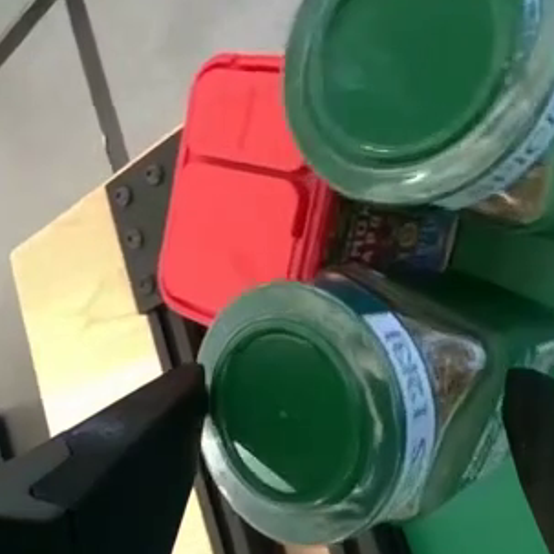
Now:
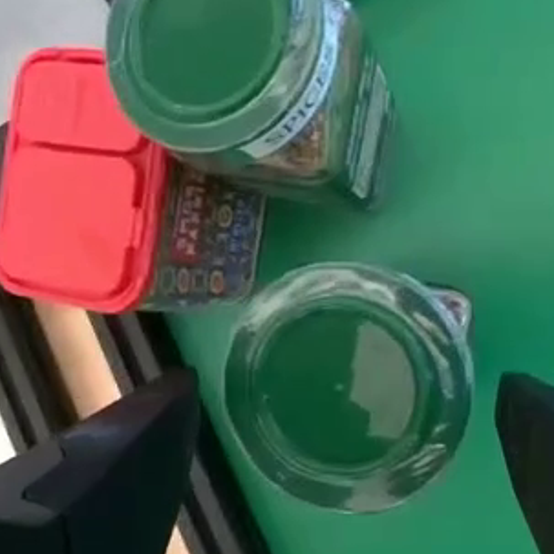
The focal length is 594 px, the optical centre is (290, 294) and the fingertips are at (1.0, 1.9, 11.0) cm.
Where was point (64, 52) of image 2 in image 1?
[240, 58]
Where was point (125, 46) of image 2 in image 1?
[304, 70]
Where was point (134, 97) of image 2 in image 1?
[308, 128]
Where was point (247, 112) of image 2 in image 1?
[444, 157]
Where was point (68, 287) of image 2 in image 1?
[217, 311]
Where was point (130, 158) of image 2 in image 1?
[297, 179]
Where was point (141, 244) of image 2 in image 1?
[299, 274]
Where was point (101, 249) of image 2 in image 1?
[254, 277]
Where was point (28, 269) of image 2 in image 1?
[184, 288]
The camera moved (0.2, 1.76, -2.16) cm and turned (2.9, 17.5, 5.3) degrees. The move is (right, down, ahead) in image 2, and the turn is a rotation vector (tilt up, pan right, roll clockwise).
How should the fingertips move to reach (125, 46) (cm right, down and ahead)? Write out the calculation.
Same point in image 1: (304, 70)
Lens distortion: small
Without the rotation = (304, 70) rotated by (-2.9, -17.5, -5.3) degrees = (99, 103)
Shift in y = 103 - 46 = 57 px
Pixels from centre = 103 - 294 = -191 px
Depth = (focal length * move down - pixels from centre * move ahead) / shift = (594 * 1.76 - (-191) * (-2.16)) / 57 = (1045.44 - 412.56) / 57 = 632.88 / 57 = 11.1 cm
Right of the camera = (x - centre x) * depth / focal length = (125 - 290) * 11.1 / 594 = -3.1 cm
Down from the camera = (y - centre y) * depth / focal length = (46 - 294) * 11.1 / 594 = -4.6 cm
From the fingertips = (right, down, depth) - fingertips = (-3.1, -4.6, 11.1) - (1.0, 1.9, 11.0) = (-4.1, -6.5, 0.1) cm
Is that point where the fingertips would close? no
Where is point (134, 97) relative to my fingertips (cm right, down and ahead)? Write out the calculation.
Same point in image 1: (308, 128)
Lens distortion: small
Without the rotation = (308, 128) rotated by (-2.9, -17.5, -5.3) degrees = (109, 162)
Shift in y = 162 - 97 = 65 px
Pixels from centre = 162 - 294 = -132 px
Depth = (focal length * move down - pixels from centre * move ahead) / shift = (594 * 1.76 - (-132) * (-2.16)) / 65 = (1045.44 - 285.12) / 65 = 760.32 / 65 = 11.7 cm
Right of the camera = (x - centre x) * depth / focal length = (134 - 290) * 11.7 / 594 = -3.1 cm
Down from the camera = (y - centre y) * depth / focal length = (97 - 294) * 11.7 / 594 = -3.9 cm
From the fingertips = (right, down, depth) - fingertips = (-3.1, -3.9, 11.7) - (1.0, 1.9, 11.0) = (-4.1, -5.8, 0.7) cm
Is that point where the fingertips would close? no
